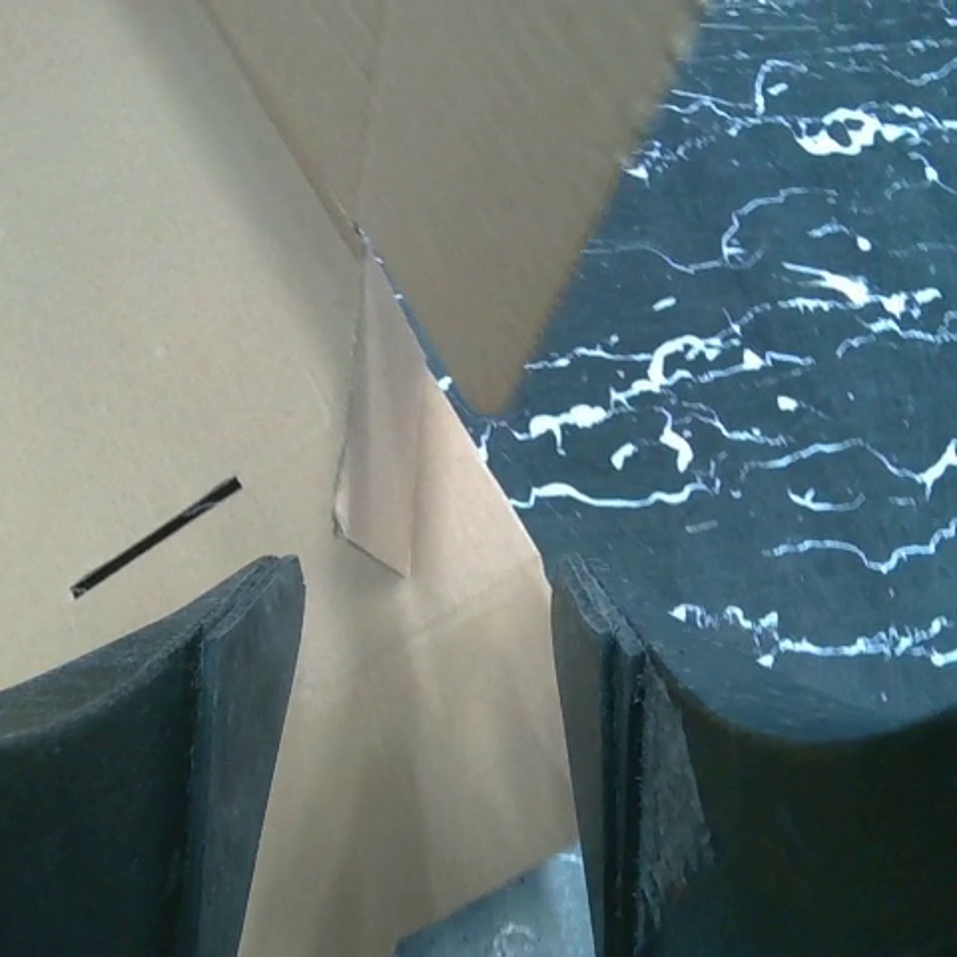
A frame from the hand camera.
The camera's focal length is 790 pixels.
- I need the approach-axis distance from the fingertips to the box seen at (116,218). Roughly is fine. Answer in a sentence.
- The axial distance from the jaws to the box is 14 centimeters.
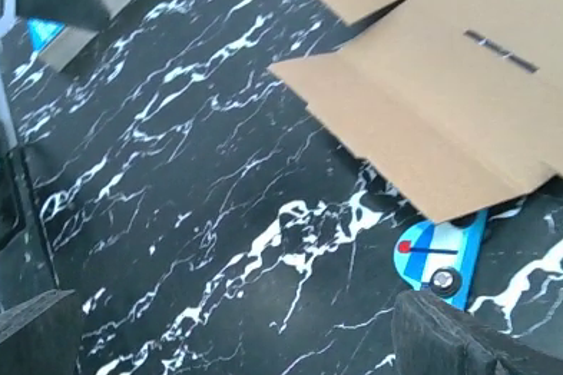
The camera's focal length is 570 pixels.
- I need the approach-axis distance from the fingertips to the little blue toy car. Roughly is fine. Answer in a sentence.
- The axial distance from the jaws to the little blue toy car is 10 centimeters.
